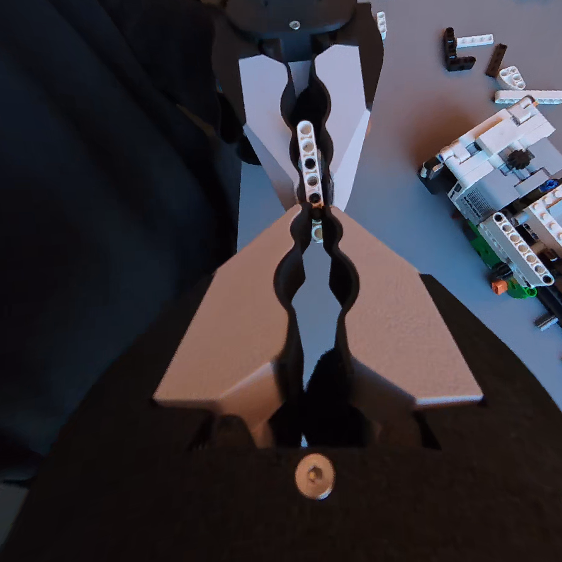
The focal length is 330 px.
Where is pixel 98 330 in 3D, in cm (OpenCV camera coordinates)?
(-16.0, 4.2, 33.0)

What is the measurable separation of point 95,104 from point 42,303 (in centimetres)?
16.5

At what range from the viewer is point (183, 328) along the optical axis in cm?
8.4

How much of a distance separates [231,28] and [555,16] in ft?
0.995

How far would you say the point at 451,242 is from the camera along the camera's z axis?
0.869ft

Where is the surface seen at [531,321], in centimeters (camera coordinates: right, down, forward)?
(20.0, 3.2, 24.8)

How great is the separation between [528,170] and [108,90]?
1.125 feet

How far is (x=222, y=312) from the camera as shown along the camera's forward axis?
0.087 m

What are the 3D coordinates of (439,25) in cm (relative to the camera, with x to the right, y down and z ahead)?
(14.9, -24.0, 27.5)

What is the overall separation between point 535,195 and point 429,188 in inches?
3.13

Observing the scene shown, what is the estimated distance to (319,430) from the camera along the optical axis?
276mm

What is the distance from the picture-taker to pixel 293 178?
0.495ft

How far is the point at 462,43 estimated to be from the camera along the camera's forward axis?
26.7 cm

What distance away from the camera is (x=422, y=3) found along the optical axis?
0.280m

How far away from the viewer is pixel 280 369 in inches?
2.88

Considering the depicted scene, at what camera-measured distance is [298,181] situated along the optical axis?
15.0 cm
